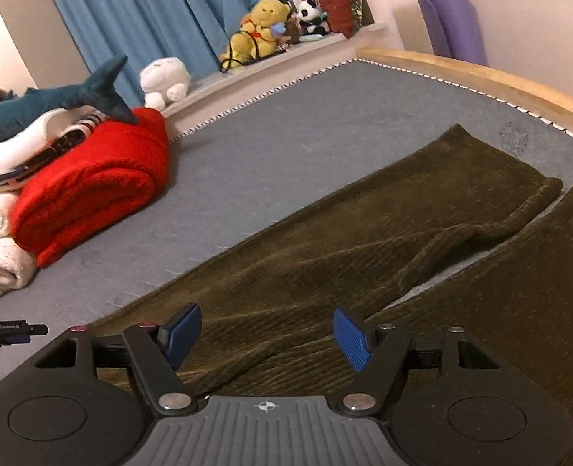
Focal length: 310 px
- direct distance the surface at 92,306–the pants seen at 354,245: 54.9 cm
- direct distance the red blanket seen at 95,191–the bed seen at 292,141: 57.2 cm
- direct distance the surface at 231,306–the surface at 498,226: 36.1 cm
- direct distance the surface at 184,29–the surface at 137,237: 155.6 cm
